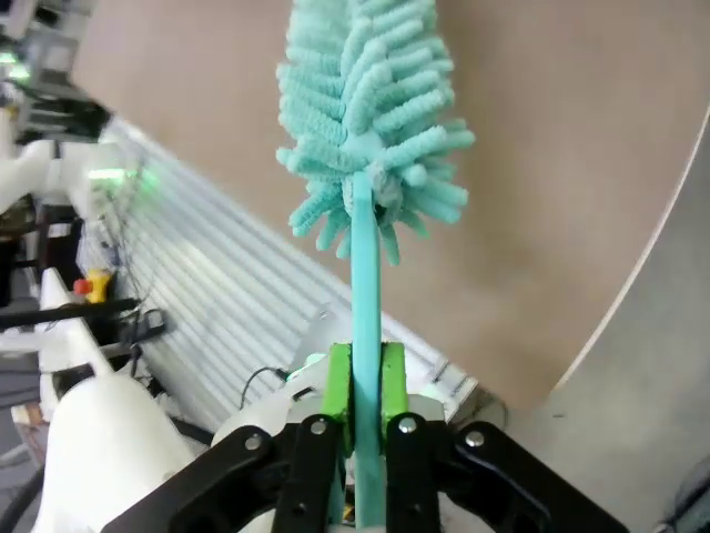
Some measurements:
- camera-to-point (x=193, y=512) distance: 8 cm
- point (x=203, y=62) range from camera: 49 cm
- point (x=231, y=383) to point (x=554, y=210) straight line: 61 cm
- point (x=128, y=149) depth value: 82 cm
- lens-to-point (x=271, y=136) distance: 43 cm
